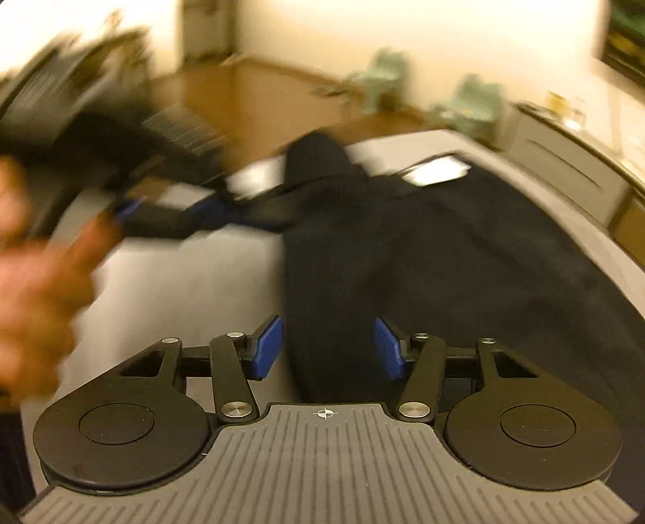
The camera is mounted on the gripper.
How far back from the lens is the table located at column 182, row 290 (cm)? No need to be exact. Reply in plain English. The table located at column 182, row 290 sits 21 centimeters from the camera.
